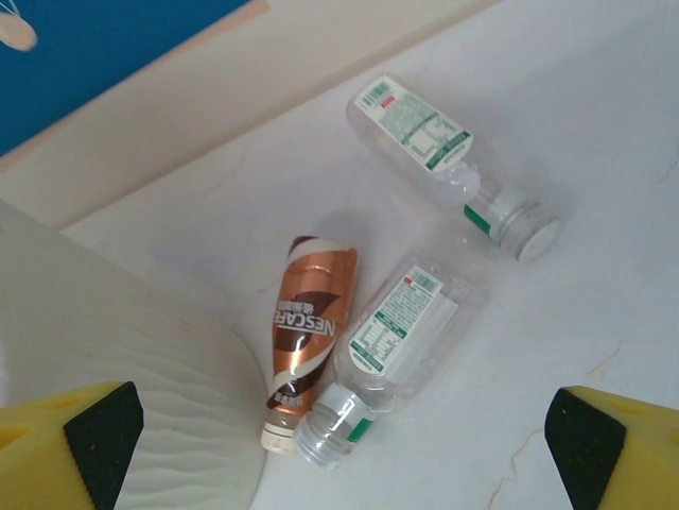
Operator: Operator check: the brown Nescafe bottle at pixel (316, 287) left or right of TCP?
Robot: Left.
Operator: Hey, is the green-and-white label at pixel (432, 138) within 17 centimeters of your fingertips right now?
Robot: No.
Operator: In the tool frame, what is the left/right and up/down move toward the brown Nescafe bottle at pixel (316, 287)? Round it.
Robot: 2 centimeters to the left, then 9 centimeters down.
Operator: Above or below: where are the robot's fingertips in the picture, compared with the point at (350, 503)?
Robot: Above.
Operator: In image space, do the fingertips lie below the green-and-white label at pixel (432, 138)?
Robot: Yes.
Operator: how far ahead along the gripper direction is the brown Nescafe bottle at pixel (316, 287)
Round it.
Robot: About 20 centimeters.
